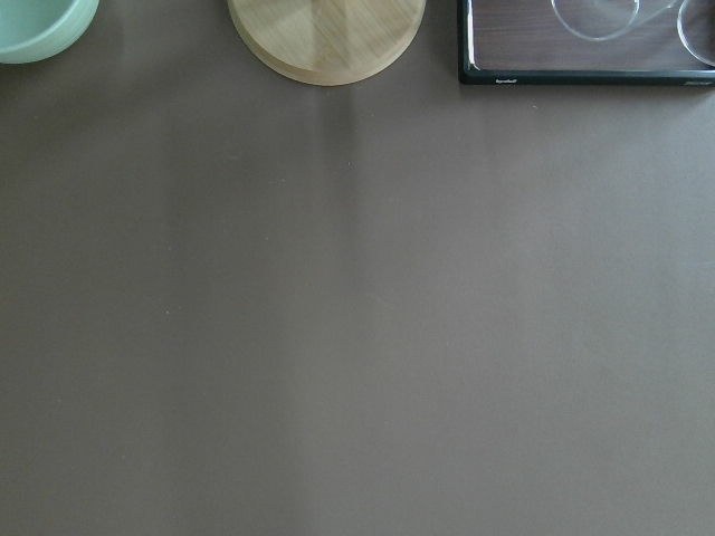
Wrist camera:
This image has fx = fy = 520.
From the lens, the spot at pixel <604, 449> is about 37.5 cm away.
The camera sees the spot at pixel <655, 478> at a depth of 37.5 cm.
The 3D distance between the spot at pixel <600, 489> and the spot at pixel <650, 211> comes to 20.8 cm.
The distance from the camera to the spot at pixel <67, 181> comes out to 37.7 cm.
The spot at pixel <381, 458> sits 37.1 cm from the camera.
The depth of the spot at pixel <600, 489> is 37.3 cm.
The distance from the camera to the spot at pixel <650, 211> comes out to 38.6 cm.
